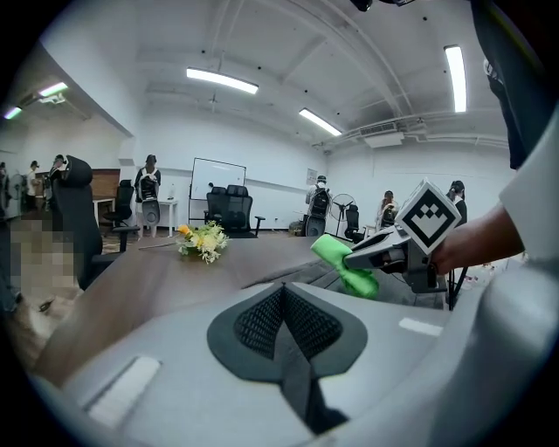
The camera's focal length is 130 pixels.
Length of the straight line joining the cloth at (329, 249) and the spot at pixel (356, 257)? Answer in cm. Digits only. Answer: 5.3
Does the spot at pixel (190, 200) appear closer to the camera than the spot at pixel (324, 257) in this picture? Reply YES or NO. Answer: NO.
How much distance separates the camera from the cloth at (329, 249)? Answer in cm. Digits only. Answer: 23.9
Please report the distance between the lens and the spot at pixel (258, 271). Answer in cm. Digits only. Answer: 38.3
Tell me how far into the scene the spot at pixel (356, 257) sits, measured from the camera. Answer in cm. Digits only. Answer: 20.0
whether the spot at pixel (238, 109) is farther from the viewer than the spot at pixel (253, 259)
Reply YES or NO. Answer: YES.
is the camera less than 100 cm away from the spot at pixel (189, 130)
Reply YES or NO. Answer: NO.
